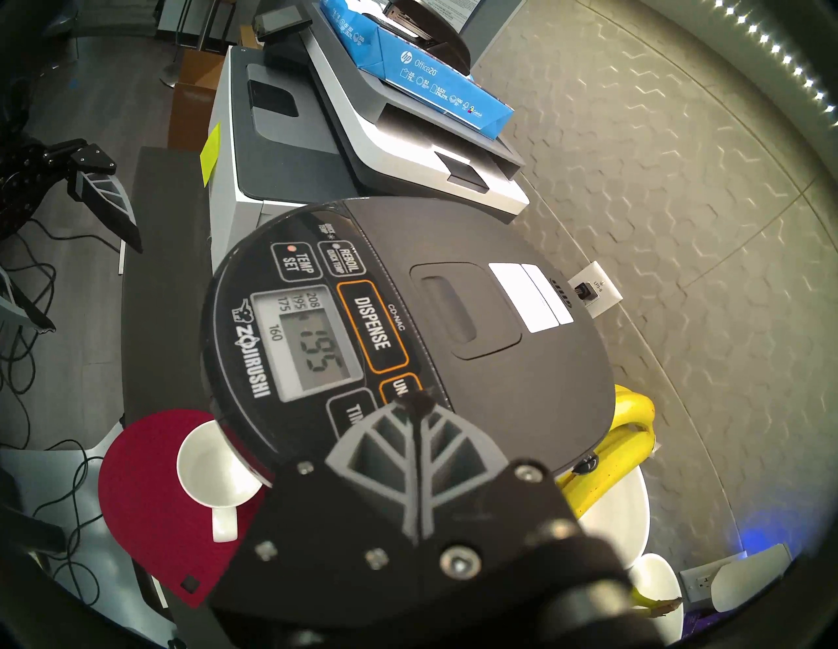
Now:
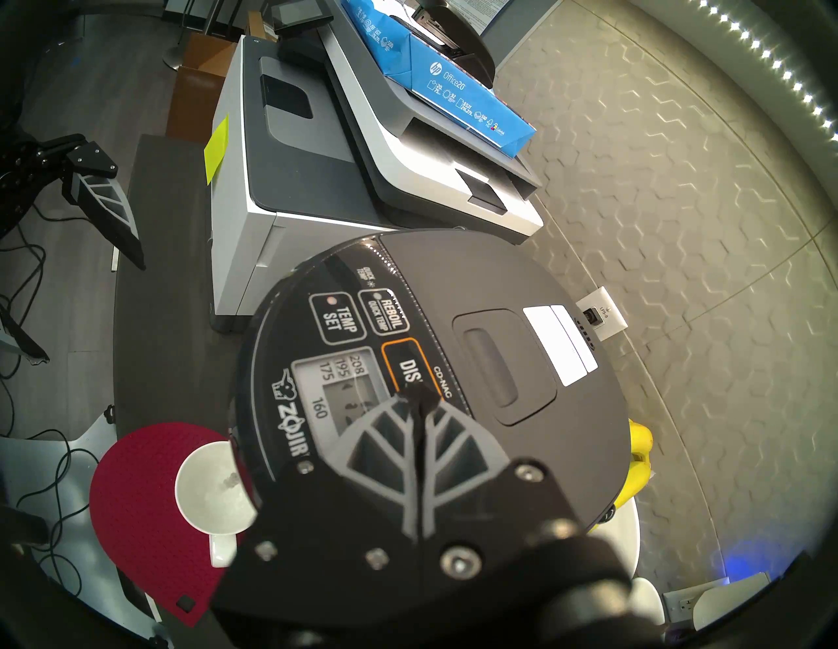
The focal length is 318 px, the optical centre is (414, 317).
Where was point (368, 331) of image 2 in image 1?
[324, 273]
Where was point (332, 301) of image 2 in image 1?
[292, 249]
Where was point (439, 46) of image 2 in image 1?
[412, 38]
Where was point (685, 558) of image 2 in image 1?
[699, 532]
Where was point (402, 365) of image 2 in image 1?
[357, 301]
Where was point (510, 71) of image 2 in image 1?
[491, 60]
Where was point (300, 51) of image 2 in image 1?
[284, 56]
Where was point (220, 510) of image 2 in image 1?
[220, 484]
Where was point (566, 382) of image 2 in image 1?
[533, 329]
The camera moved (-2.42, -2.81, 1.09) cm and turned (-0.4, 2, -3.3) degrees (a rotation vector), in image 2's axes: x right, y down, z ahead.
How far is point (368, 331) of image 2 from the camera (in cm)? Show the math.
In image 1: (324, 273)
Lens distortion: small
With the camera's turn undone = (324, 273) rotated by (0.4, -2, 3.3) degrees = (315, 265)
Disparity in y = 265 - 331 = -66 px
Pixels from centre = 265 - 317 = -52 px
Depth = (focal length · move down - pixels from centre · move ahead) / disparity = (318 · (-2.81) - (-52) · 1.09) / (-66) = (-893.58 - (-56.68)) / (-66) = -836.9 / (-66) = 12.7 cm
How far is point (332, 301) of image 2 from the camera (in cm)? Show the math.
In image 1: (292, 249)
Lens distortion: small
With the camera's turn undone = (292, 249) rotated by (0.4, -2, 3.3) degrees = (283, 238)
Disparity in y = 238 - 301 = -63 px
Pixels from centre = 238 - 317 = -79 px
Depth = (focal length · move down - pixels from centre · move ahead) / disparity = (318 · (-2.81) - (-79) · 1.09) / (-63) = (-893.58 - (-86.11)) / (-63) = -807.47 / (-63) = 12.8 cm
